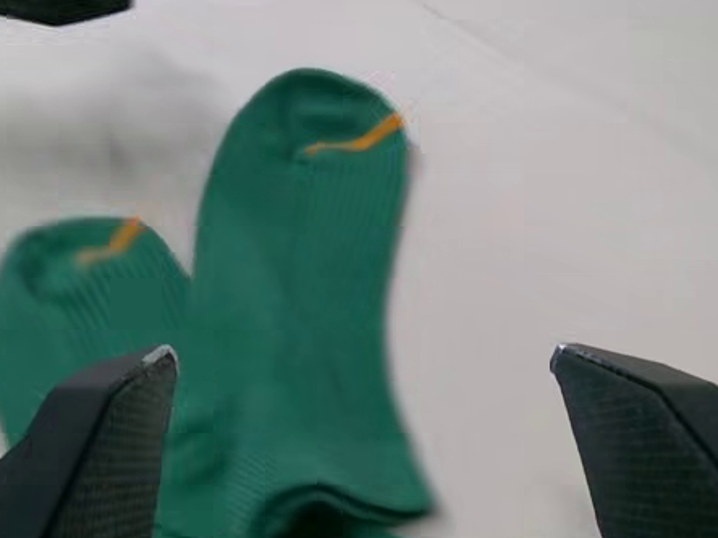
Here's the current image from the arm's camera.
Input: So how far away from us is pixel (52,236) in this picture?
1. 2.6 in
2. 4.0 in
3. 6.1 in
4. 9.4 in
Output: 4. 9.4 in
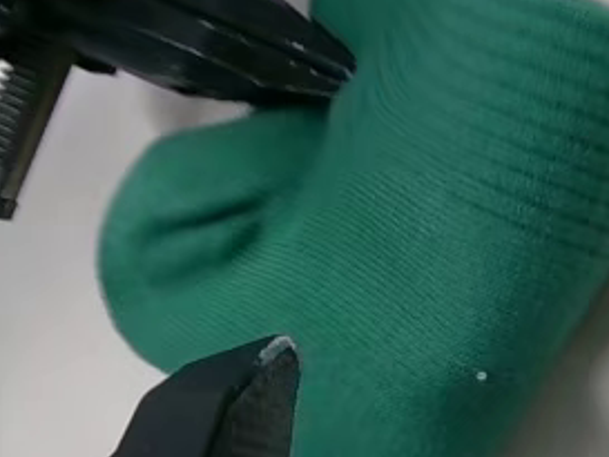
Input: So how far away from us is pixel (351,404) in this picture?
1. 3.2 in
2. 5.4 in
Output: 2. 5.4 in
